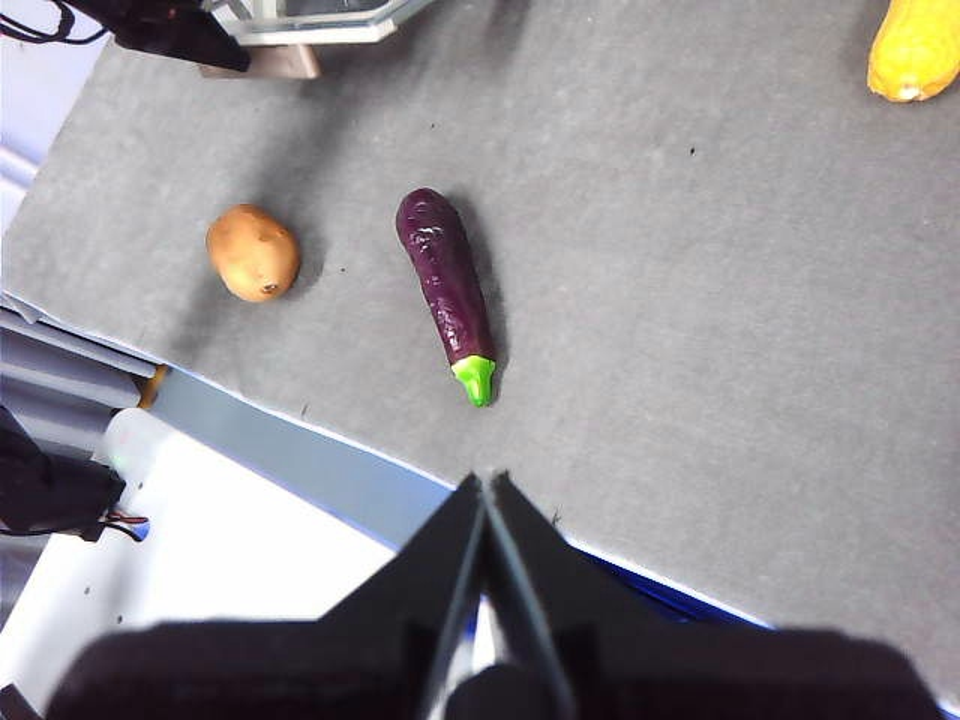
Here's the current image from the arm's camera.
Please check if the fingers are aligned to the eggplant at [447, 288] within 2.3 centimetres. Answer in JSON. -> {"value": false}
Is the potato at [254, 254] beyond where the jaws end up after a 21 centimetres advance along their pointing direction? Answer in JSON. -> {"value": true}
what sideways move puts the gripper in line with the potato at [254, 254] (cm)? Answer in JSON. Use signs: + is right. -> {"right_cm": -17.9}
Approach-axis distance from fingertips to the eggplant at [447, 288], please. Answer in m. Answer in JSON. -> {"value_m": 0.318}
